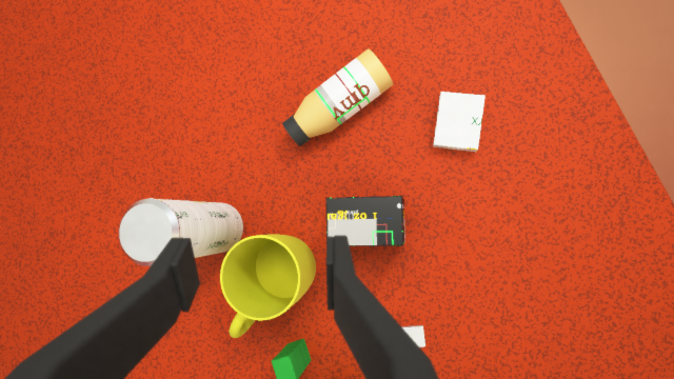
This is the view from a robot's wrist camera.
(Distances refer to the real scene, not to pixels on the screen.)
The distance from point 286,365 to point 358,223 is 0.15 metres.
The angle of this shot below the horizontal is 79°.
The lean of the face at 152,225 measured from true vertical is 90°.
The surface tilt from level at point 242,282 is 87°.
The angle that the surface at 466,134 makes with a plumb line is 90°.
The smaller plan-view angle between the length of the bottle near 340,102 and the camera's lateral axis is 35°.
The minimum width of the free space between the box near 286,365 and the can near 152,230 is 0.11 metres.
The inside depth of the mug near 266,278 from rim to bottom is 0.07 metres.
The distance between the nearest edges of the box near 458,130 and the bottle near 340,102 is 0.05 metres.
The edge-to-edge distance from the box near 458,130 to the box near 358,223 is 0.06 metres.
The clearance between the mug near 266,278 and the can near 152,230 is 0.02 metres.
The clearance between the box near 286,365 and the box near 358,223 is 0.11 metres.
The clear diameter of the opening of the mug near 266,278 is 0.07 metres.
